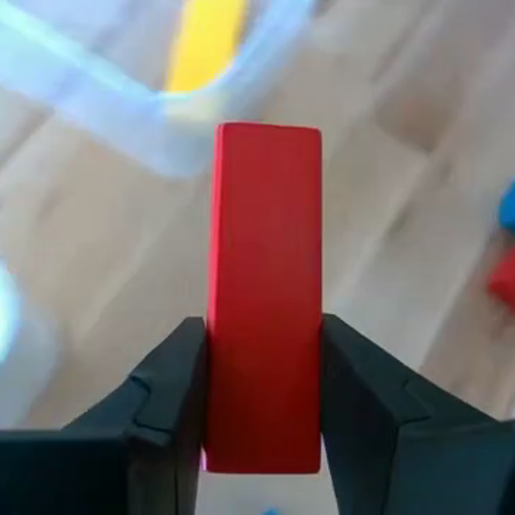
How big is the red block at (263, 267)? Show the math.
True size ≈ 7.2 cm
Edge pixels: (262, 473), (265, 125)
Size in pixels = √((265 − 262)² + (473 − 125)²) = 348 px
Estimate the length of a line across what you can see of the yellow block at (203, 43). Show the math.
True size ≈ 3.1 cm
Edge pixels: (178, 37), (234, 52)
Size in pixels = √((234 − 178)² + (52 − 37)²) = 58 px
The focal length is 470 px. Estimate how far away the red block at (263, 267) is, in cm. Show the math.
Depth = focal length × true size / size in pixels = 470 × 7.2 / 348 = 9.7 cm
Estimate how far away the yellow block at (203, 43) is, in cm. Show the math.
Depth = focal length × true size / size in pixels = 470 × 3.1 / 58 = 25.1 cm
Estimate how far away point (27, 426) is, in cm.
20.4
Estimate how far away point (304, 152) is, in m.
0.102
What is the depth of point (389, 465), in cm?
7.0
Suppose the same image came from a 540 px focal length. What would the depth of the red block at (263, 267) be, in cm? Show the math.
Depth = focal length × true size / size in pixels = 540 × 7.2 / 348 = 11.2 cm
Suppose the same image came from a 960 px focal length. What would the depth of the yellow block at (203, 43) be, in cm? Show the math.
Depth = focal length × true size / size in pixels = 960 × 3.1 / 58 = 51.3 cm
